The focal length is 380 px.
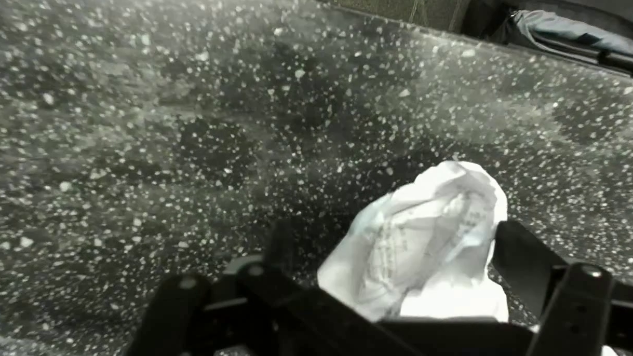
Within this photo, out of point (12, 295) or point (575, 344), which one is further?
point (12, 295)

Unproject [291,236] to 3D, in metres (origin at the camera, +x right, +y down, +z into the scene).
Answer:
(-0.013, 0.030, 0.195)

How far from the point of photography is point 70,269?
7.60 inches

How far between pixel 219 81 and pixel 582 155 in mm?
178

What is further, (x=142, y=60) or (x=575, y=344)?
(x=142, y=60)

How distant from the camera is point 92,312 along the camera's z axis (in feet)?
0.670

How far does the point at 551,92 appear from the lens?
176mm

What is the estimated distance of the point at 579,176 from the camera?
193 millimetres

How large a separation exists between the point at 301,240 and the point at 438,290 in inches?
2.79

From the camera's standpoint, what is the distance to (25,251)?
0.613 feet

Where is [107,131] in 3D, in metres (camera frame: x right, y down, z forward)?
(-0.091, -0.020, 0.168)

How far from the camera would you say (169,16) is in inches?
6.02

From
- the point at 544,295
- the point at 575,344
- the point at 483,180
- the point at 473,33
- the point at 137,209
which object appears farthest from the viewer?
the point at 473,33

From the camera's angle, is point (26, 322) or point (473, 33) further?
point (473, 33)

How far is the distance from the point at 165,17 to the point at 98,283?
0.448 ft

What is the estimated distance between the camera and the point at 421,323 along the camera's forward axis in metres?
0.095

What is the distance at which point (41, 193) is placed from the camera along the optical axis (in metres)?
0.176

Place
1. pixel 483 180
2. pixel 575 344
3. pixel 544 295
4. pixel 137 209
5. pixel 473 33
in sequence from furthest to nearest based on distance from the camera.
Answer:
pixel 473 33 > pixel 137 209 > pixel 483 180 > pixel 544 295 > pixel 575 344

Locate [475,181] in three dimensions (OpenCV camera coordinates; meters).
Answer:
(0.066, 0.002, 0.157)

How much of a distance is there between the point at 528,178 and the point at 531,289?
0.079 meters

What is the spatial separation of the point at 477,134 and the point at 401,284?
0.080 m

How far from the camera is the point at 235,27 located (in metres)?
0.156

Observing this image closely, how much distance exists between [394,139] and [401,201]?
1.24 inches
